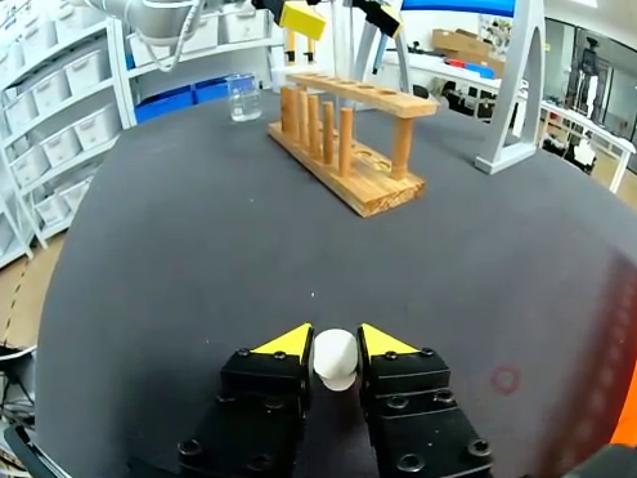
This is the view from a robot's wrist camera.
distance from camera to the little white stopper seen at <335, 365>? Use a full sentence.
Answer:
The camera is separated from the little white stopper seen at <335, 365> by 8.9 cm.
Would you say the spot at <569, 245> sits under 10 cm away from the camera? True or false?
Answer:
False.
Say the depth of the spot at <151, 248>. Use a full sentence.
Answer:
The depth of the spot at <151, 248> is 19.7 cm.
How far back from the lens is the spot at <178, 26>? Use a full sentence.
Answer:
In this image, the depth of the spot at <178, 26> is roughly 27.0 cm.
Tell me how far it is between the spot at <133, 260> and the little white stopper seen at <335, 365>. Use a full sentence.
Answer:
Measured in 3D, the distance from the spot at <133, 260> to the little white stopper seen at <335, 365> is 18.8 cm.
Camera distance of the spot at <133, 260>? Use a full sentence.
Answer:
The spot at <133, 260> is at a depth of 18.6 cm.
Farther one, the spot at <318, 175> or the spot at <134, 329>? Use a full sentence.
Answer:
Of the two, the spot at <318, 175> and the spot at <134, 329>, the farther is the spot at <318, 175>.
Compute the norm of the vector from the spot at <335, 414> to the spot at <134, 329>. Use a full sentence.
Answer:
The distance of the spot at <335, 414> from the spot at <134, 329> is about 13.3 cm.
